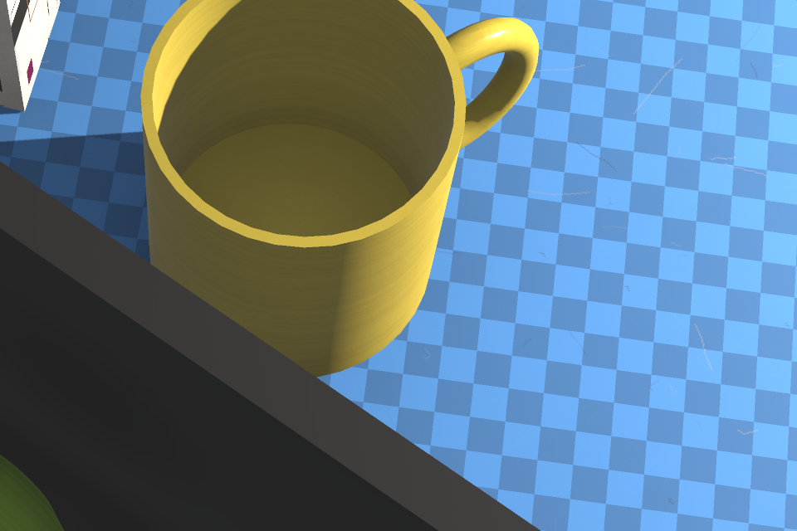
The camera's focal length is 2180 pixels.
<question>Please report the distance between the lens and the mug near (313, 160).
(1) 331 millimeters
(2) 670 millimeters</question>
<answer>2</answer>
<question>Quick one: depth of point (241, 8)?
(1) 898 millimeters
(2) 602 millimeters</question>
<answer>2</answer>
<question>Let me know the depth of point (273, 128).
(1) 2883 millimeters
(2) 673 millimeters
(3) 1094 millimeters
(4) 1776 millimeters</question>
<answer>2</answer>
